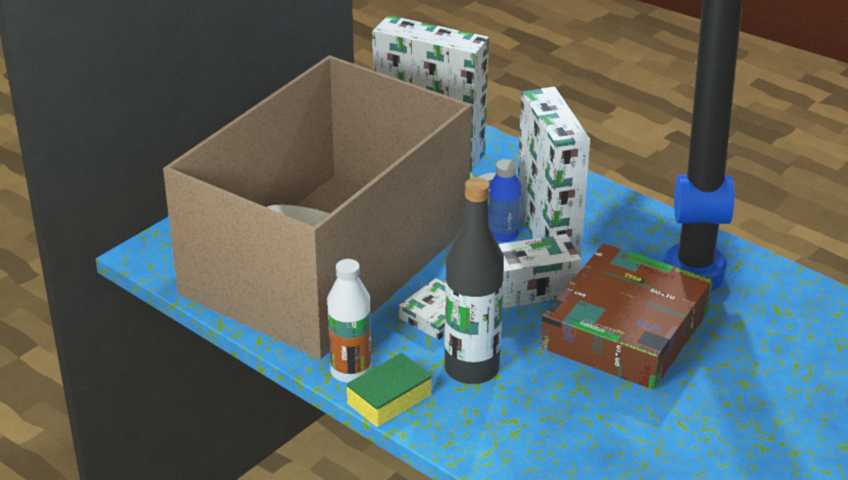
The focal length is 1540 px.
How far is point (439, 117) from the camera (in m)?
2.286
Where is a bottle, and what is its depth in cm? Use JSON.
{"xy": [504, 202], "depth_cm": 230.0}
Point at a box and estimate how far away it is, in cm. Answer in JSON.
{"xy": [538, 269], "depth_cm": 218.5}
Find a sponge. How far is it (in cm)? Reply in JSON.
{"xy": [389, 389], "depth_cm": 201.5}
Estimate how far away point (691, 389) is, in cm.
207.2
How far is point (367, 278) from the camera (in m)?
2.153
